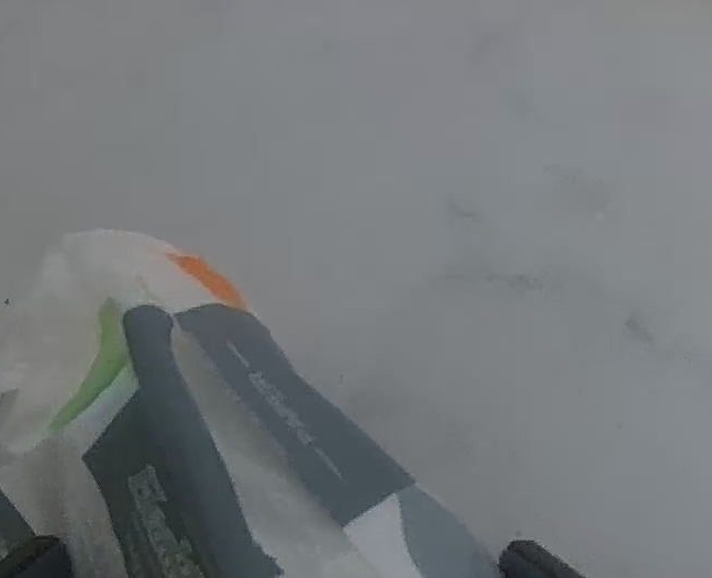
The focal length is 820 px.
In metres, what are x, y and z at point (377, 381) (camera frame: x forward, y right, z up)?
(0.189, 0.005, -0.021)

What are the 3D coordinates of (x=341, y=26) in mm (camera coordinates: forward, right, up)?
(285, -4, 95)

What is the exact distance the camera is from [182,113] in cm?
24.9

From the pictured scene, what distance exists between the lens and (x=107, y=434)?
0.11 m

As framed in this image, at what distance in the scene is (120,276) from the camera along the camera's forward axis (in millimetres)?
129

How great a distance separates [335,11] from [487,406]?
17.1 centimetres

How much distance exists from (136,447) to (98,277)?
0.04 metres

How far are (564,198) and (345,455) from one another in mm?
143

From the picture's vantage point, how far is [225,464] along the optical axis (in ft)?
0.34

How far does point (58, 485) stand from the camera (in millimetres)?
114

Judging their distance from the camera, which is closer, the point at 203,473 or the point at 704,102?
the point at 203,473

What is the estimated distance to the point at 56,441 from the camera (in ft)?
0.38

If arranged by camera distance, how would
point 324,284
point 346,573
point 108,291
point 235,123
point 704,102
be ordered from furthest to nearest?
1. point 704,102
2. point 235,123
3. point 324,284
4. point 108,291
5. point 346,573

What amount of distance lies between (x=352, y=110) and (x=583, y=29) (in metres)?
0.11

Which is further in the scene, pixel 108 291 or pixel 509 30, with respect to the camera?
pixel 509 30

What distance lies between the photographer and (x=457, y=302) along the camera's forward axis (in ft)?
0.67

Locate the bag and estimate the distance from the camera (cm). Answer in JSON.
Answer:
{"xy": [230, 526], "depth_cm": 9.9}

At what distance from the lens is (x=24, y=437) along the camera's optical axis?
12.1cm
